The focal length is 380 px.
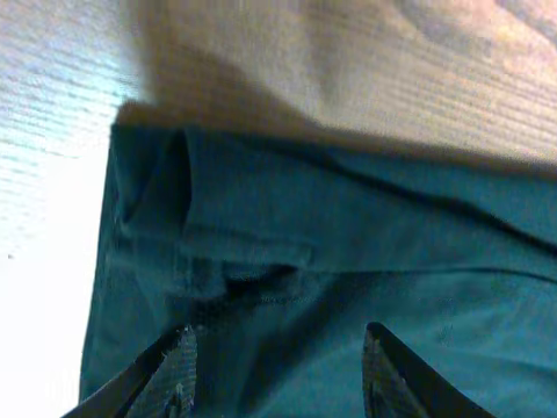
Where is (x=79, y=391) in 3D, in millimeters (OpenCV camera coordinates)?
(-95, 87, 176)

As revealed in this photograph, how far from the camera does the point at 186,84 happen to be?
0.126 meters

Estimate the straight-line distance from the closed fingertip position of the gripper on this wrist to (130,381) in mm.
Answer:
39

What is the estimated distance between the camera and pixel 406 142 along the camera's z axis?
0.151m

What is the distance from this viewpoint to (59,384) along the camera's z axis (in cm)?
17.2

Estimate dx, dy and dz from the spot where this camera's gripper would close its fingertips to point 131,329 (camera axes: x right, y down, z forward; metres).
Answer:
(-0.059, 0.017, 0.063)

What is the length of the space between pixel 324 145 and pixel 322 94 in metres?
0.019

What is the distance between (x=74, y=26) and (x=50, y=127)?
0.111 feet

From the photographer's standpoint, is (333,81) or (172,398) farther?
(333,81)

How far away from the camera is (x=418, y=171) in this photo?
0.511 ft

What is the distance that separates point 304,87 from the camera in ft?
0.440

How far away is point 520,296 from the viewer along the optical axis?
0.190m

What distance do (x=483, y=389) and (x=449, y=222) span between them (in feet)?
0.460

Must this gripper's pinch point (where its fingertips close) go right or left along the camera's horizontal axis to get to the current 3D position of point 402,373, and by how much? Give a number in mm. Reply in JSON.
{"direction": "right", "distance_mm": 25}

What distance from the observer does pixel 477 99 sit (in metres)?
0.148

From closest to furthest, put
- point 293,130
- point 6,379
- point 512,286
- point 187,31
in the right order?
1. point 187,31
2. point 293,130
3. point 6,379
4. point 512,286

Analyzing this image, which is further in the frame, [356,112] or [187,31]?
[356,112]

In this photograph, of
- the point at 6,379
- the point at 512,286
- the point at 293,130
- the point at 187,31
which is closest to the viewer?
the point at 187,31

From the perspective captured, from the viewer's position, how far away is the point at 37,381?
0.169 meters

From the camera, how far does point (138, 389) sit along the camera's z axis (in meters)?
0.062

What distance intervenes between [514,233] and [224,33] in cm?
15.4

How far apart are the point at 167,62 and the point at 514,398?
0.287m

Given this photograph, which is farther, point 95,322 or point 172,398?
point 95,322

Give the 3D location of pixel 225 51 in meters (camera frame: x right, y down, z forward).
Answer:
(-0.018, -0.052, 0.124)

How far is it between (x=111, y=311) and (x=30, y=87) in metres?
0.090

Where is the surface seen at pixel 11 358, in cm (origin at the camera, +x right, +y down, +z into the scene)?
(-11.7, 6.5, 16.1)

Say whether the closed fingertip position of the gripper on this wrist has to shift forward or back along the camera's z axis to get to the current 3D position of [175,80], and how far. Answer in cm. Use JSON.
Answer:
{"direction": "forward", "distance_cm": 3.0}
